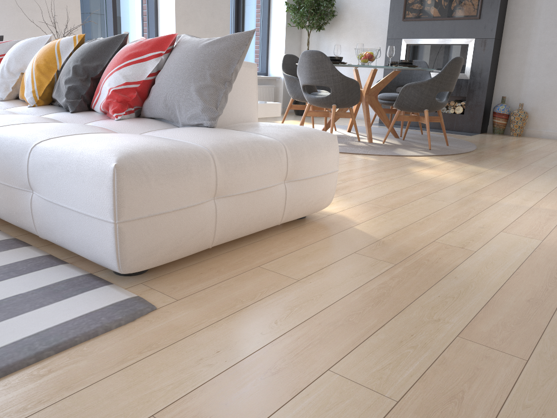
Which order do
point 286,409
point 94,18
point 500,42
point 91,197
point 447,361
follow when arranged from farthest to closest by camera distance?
point 500,42 > point 94,18 > point 91,197 > point 447,361 > point 286,409

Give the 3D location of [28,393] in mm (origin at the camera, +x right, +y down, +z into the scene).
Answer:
(-529, 391, 1044)

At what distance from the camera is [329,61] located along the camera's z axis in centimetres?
464

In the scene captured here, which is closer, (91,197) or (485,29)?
(91,197)

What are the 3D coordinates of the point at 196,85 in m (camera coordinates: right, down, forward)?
(-0.35, -0.52, 2.10)

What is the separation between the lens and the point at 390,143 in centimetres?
518

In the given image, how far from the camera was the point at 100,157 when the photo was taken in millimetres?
1485

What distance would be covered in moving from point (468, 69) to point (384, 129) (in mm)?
1371

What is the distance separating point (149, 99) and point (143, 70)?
149 millimetres

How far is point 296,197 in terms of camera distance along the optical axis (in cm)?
214

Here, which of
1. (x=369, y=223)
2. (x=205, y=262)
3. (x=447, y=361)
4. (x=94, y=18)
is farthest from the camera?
(x=94, y=18)

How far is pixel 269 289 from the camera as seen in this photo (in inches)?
62.7

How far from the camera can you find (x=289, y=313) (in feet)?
4.74

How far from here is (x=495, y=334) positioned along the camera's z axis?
137 cm

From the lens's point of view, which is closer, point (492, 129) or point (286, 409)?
point (286, 409)

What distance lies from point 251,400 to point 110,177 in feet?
2.47

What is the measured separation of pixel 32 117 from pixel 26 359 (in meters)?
1.43

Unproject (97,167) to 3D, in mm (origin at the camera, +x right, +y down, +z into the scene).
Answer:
(-538, -123, 1464)

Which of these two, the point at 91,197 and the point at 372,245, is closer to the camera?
the point at 91,197

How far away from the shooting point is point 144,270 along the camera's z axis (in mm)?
1677

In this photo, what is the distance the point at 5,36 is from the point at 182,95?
3641 millimetres

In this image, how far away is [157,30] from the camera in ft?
21.3

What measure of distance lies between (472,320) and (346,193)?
1.55 m
